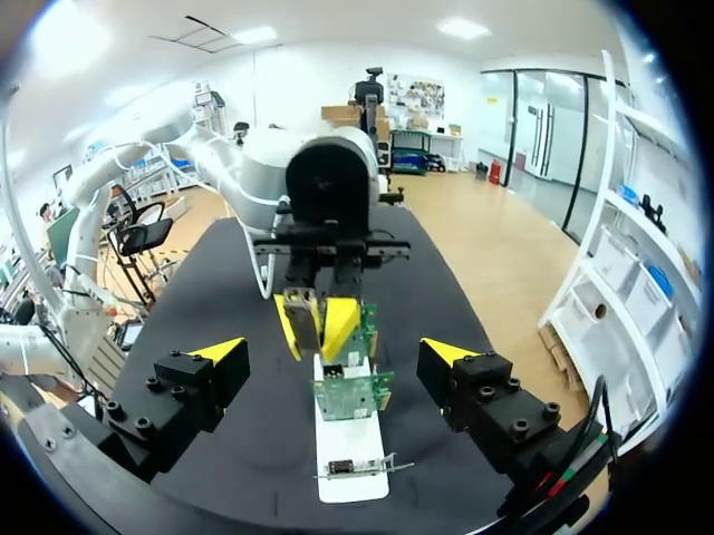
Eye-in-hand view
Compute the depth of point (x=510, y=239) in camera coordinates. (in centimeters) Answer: 200.7 centimeters
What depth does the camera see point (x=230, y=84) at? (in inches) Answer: 108.0 inches
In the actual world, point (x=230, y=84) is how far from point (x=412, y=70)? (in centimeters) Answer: 317.2 centimeters
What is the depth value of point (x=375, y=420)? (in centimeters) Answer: 24.3 centimeters
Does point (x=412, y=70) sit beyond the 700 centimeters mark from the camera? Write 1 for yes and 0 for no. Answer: 0
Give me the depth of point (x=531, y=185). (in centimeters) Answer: 292.6 centimeters
